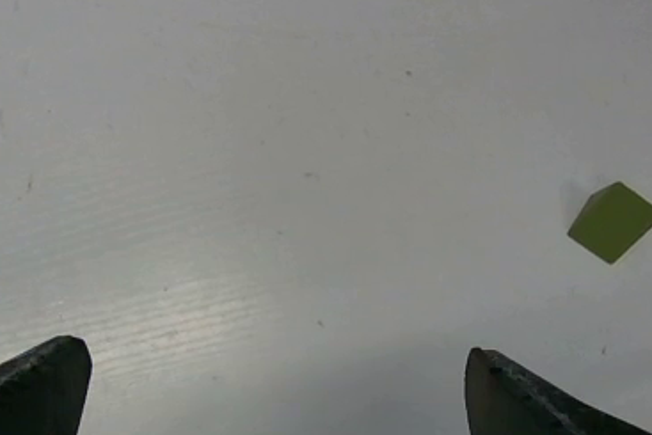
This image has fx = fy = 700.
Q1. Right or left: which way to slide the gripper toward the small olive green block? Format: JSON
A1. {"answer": "right"}

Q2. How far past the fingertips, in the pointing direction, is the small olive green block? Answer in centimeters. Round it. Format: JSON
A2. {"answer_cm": 17}

